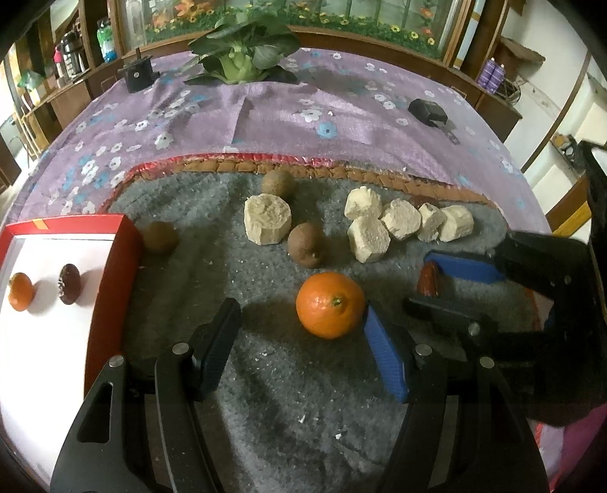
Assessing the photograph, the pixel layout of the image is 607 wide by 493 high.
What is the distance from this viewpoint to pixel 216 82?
0.274 m

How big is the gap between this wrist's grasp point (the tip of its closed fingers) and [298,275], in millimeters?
20

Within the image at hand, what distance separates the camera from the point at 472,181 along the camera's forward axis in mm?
219

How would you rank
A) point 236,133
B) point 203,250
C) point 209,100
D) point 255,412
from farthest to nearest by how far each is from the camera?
point 209,100 > point 236,133 > point 203,250 > point 255,412

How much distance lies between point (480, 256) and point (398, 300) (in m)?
0.063

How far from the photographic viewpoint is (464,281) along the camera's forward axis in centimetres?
14.7

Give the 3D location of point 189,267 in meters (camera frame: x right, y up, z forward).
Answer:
(-0.068, -0.012, 0.132)

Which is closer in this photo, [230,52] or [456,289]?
[456,289]

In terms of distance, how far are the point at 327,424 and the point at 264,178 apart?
15.4cm

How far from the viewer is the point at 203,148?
194mm

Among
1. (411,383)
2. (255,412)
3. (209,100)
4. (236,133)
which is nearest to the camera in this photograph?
(411,383)

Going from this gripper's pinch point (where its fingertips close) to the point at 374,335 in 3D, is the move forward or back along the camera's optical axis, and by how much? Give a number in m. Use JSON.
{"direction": "back", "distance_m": 0.032}

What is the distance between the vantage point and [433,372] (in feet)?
0.202

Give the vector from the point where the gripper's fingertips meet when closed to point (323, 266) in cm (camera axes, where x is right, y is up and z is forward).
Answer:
(1.4, 2.4, 1.3)

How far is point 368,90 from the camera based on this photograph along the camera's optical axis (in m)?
0.304

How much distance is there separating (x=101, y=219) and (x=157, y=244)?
4.8 centimetres

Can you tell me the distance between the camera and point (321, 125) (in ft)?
0.708

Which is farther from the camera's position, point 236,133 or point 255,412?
point 236,133

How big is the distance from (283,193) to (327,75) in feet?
1.038

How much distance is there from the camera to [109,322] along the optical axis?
0.297 feet

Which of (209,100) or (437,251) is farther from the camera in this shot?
(209,100)

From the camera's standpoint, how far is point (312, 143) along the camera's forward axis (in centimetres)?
20.4

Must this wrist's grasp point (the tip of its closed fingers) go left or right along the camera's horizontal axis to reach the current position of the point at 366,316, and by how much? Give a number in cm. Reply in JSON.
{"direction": "right", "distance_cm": 3.3}

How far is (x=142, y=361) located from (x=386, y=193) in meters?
0.189

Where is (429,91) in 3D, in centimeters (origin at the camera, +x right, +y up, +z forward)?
(27.5, 33.4, 35.9)

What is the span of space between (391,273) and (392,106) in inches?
10.52

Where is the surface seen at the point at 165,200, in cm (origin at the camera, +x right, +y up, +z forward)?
(-10.2, 3.6, 15.3)
